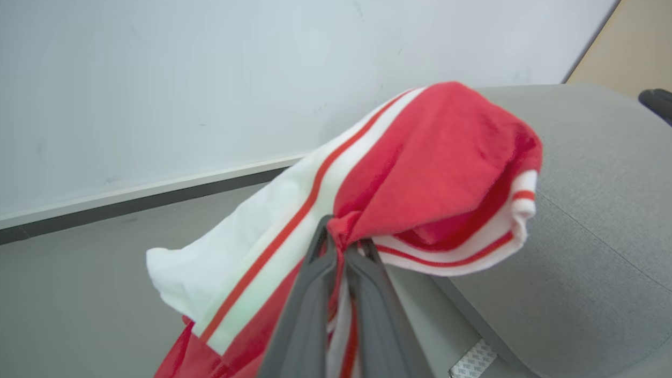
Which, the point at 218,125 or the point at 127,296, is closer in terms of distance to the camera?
the point at 127,296

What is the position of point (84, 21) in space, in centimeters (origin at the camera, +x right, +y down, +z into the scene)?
(-37.5, -25.1, 37.7)

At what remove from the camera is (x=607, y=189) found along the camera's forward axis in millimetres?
358

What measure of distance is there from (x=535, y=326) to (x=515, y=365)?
0.144 meters

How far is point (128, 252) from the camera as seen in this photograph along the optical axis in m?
0.528

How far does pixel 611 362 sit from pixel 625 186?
24.7cm

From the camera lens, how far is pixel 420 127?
0.347ft

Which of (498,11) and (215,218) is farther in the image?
(498,11)

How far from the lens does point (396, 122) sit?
0.110m

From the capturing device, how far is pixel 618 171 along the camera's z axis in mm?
383

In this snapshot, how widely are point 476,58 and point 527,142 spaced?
99.7 centimetres

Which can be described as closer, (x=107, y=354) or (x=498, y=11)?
(x=107, y=354)

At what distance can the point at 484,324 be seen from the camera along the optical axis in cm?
46.1

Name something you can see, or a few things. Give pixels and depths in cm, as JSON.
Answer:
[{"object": "patterned tape strip", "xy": [471, 362], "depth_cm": 47.3}, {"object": "fabric", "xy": [431, 158], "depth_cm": 10.1}]

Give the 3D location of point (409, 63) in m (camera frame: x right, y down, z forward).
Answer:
(0.211, -0.362, 0.766)

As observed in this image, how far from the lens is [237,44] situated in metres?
0.510

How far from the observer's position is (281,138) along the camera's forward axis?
0.701 metres

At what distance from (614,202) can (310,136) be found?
0.634 metres
